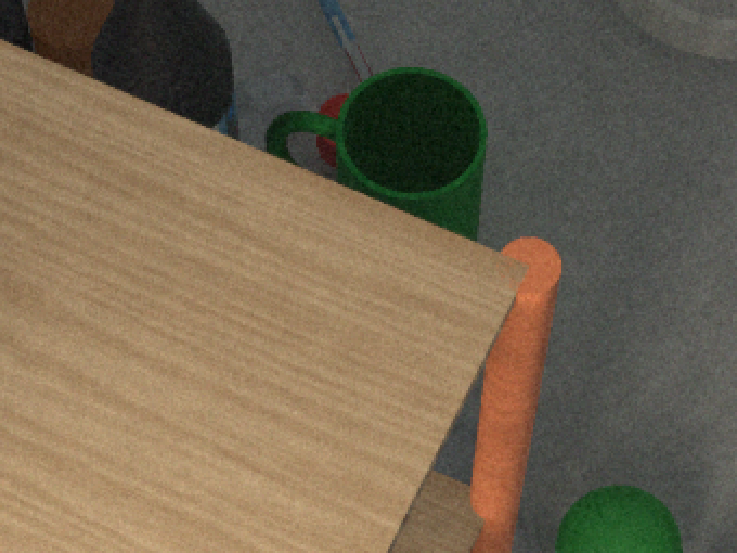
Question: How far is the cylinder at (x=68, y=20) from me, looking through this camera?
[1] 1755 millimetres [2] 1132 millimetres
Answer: 2

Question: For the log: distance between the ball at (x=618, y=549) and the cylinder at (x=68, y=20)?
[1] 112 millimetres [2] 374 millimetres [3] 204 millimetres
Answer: 2

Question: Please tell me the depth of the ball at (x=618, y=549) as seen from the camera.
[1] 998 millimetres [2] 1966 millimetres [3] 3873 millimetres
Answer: 1

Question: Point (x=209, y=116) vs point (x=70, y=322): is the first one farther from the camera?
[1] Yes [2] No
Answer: 1

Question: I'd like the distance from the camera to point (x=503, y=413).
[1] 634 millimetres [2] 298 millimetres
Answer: 1

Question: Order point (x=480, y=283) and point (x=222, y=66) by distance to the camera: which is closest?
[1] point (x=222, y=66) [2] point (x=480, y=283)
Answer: 2

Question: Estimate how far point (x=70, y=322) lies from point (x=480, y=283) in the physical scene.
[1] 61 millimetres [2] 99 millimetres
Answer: 2

